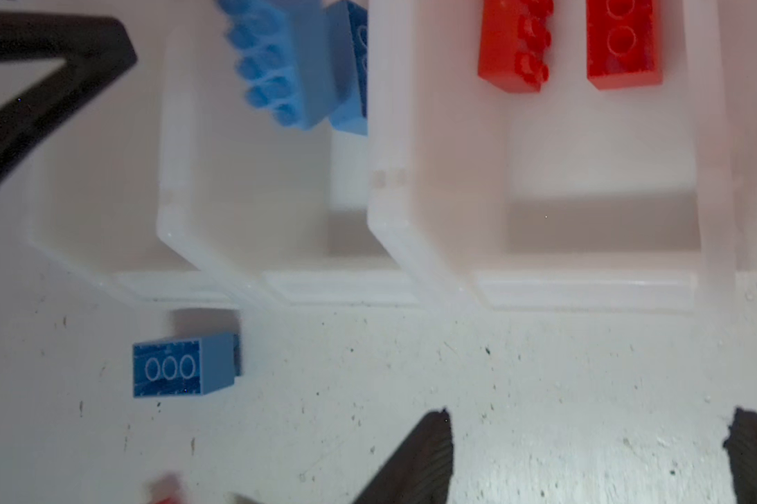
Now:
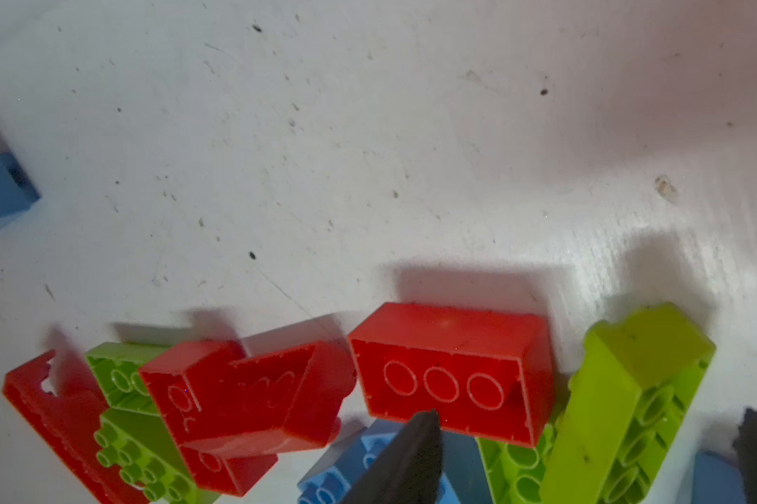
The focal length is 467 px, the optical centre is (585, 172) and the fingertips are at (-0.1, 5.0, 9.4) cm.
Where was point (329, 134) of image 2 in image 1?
[509, 434]
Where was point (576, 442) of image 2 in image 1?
out of view
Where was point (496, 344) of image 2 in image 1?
out of view
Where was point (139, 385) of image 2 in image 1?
out of view
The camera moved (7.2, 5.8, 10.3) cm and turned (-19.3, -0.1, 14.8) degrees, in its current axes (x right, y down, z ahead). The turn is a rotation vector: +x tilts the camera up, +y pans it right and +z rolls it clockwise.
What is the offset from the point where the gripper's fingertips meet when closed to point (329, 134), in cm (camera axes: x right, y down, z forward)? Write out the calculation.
Match in image 1: (509, 434)
Lens distortion: small
With the camera's turn undone = (509, 434) rotated by (19.3, 0.1, -14.8) degrees = (561, 265)
Parallax in x = 561 − 329 = 232 px
Pixels from centre = 561 − 585 = -24 px
Depth = (focal length × move right − pixels from centre × move ahead) / parallax = (467 × 7.2 − (-24) × 10.3) / 232 = (3362.4 − (-247.2)) / 232 = 3609.6 / 232 = 15.6 cm
Right of the camera = (x − centre x) × depth / focal length = (329 − 585) × 15.6 / 467 = -8.6 cm
Down from the camera = (y − centre y) × depth / focal length = (134 − 172) × 15.6 / 467 = -1.3 cm
From the fingertips = (right, down, depth) − fingertips = (-8.6, -1.3, 15.6) − (-0.1, 5.0, 9.4) = (-8.5, -6.3, 6.2) cm
Would the fingertips close on that exact spot? no
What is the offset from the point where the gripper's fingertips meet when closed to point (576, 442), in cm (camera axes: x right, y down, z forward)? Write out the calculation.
Match in image 1: out of view, so can't triangulate
Depth by eye ≈ 12.8 cm
Right of the camera ≈ -0.2 cm
Down from the camera ≈ 6.9 cm
From the fingertips = (right, down, depth) − fingertips = (-0.2, 6.9, 12.8) − (-0.1, 5.0, 9.4) = (-0.1, 1.9, 3.4) cm
Would the fingertips close on that exact spot? no
